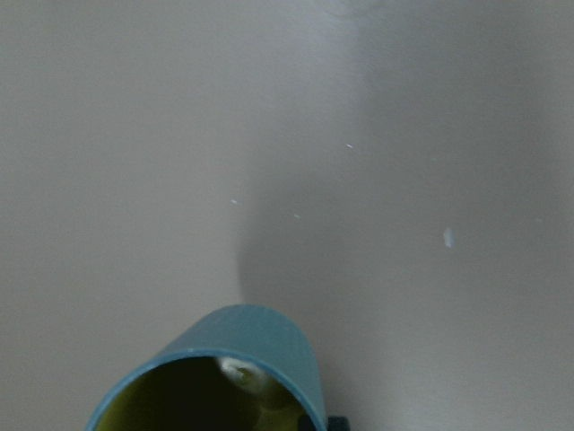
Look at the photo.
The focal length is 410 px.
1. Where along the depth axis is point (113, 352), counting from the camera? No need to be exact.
14 inches.
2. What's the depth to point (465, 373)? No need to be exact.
11 inches.
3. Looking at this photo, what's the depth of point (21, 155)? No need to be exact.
16 inches.
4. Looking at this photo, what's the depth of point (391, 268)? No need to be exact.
12 inches.
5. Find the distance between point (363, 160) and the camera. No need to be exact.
12 inches.
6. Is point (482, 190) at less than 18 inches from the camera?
Yes.
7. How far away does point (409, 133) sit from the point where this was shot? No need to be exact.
12 inches.
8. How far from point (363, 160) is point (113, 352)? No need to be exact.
10 inches.
